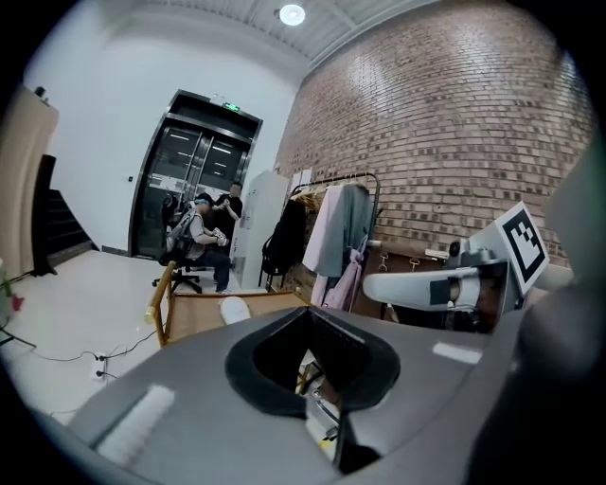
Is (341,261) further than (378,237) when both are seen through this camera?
No

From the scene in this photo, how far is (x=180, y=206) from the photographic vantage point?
2141mm

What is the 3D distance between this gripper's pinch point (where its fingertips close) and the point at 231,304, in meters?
0.560

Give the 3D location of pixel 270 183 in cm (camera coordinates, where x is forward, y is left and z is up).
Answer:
(207.7, 51.6, 87.5)

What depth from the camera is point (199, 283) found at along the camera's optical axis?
5.829 feet

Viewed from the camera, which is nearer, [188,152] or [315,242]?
[315,242]

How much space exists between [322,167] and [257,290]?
201.6 centimetres

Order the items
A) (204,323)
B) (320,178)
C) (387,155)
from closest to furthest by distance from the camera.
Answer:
(204,323)
(387,155)
(320,178)

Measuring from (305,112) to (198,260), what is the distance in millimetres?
3114

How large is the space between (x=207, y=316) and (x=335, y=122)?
7.369 ft

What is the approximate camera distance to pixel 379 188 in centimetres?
82.6

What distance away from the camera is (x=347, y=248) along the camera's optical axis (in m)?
0.770

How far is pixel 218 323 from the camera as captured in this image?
0.421 m

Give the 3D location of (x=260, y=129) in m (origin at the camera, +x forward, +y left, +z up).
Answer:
(2.612, 0.948, 2.443)

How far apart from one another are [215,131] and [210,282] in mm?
2785

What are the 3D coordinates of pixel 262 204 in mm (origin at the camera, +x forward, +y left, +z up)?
(2071, 620, 545)

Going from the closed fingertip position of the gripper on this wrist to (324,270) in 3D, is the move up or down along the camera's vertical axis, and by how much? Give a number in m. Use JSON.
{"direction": "down", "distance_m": 0.104}

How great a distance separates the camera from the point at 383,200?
3.306ft

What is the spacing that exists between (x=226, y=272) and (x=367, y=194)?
1.772 meters

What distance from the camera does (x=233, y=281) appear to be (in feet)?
7.291

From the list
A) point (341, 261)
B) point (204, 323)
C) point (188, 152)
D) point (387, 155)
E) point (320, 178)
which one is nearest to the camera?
point (204, 323)

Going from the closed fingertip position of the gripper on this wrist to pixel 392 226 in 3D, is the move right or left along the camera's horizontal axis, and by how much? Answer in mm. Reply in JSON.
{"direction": "right", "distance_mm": 627}

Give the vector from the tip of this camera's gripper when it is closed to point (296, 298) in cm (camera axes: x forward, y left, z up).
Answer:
(68.1, 4.9, -28.6)

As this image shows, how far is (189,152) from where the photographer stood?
6.699 ft

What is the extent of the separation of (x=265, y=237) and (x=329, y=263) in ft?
5.301

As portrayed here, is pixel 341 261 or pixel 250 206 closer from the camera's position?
pixel 341 261

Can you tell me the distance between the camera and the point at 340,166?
1.404 metres
